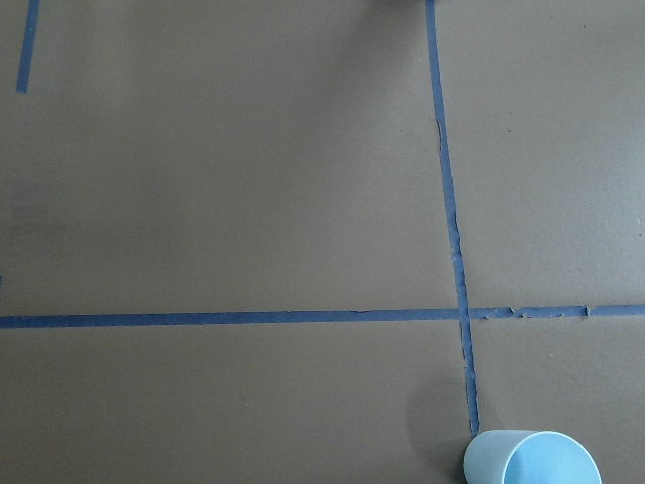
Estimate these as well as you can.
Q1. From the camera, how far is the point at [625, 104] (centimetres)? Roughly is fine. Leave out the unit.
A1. 51

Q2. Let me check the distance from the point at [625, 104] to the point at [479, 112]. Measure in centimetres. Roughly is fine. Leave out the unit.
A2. 18

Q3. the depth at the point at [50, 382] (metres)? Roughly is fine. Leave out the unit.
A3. 0.37

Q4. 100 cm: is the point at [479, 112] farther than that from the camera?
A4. No

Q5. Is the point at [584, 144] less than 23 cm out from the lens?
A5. No

